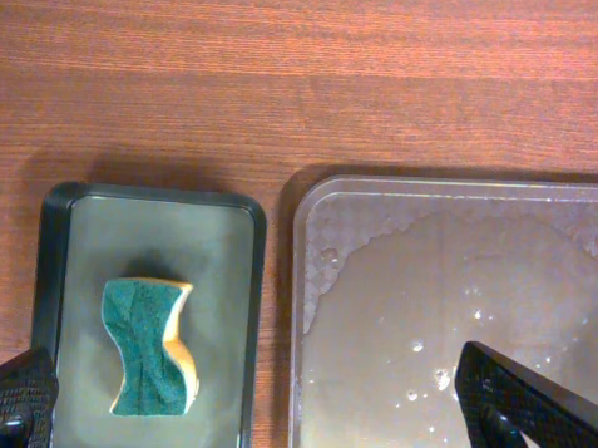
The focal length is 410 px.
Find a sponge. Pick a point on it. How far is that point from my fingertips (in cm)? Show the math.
Where the fingertips would meet: pixel (255, 367), depth ≈ 9.5 cm
Sponge: pixel (149, 345), depth ≈ 34.1 cm
Forward = object depth − fingertip depth = 34.1 − 9.5 = 24.6 cm
Right of the fingertips ≈ -9.1 cm
Down from the fingertips ≈ 6.9 cm
Distance = √(forward² + right² + down²) = √(24.6² + (-9.1)² + 6.9²) = 27.1 cm
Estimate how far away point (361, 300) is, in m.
0.384
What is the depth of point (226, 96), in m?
0.391
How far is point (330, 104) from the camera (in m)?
0.395
